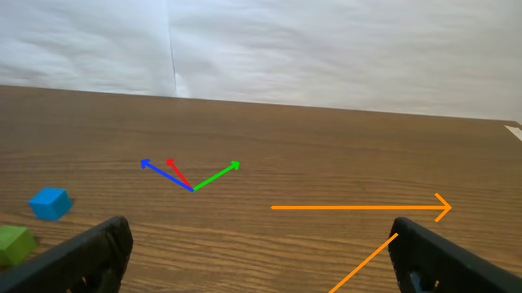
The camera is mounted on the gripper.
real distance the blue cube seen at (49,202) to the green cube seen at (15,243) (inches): 2.2
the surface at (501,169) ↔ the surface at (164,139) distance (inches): 22.9
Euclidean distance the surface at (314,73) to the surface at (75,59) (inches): 21.7
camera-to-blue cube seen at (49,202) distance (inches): 11.9
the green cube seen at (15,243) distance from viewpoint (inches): 10.0
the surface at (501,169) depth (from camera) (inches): 17.6
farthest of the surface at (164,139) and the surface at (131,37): surface at (131,37)
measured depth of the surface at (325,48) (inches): 21.9
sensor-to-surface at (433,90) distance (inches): 23.2
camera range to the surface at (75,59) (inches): 24.1
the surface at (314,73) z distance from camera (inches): 23.1
